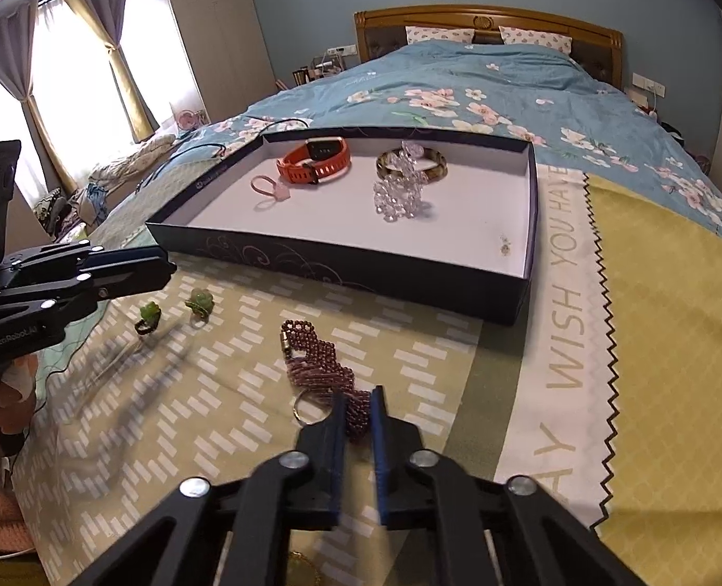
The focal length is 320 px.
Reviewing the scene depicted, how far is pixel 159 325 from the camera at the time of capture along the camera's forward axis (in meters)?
0.187

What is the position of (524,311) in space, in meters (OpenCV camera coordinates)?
(0.084, 0.008, 0.150)

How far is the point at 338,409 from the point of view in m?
0.103

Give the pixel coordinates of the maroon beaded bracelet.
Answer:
[313,361]

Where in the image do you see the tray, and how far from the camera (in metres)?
(354, 267), 0.164 metres

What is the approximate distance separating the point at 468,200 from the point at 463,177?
0.040 metres

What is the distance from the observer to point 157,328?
185 mm

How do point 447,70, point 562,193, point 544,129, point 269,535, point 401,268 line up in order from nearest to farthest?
point 269,535 → point 401,268 → point 562,193 → point 544,129 → point 447,70

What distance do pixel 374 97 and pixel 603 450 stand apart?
0.788 meters

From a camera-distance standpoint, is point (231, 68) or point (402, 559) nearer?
point (402, 559)

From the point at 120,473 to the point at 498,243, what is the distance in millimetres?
261

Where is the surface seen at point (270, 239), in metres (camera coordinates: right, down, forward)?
(-0.052, -0.031, 0.177)

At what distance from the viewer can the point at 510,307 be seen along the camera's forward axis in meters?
0.136

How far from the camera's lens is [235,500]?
6.4cm

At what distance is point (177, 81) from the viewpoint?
5.936 feet

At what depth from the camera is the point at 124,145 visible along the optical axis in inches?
70.57

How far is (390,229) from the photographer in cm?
21.1

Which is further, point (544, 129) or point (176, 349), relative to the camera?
point (544, 129)

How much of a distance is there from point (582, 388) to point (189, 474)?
185 mm
